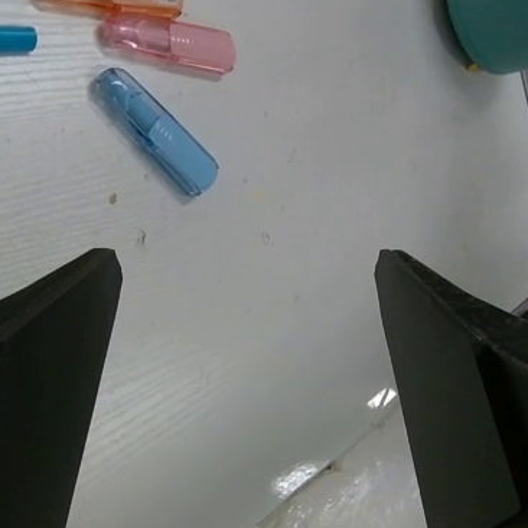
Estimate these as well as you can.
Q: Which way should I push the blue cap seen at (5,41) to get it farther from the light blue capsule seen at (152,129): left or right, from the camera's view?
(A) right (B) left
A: B
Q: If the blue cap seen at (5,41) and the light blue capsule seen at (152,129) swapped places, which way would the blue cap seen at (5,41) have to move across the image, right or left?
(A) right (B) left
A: A
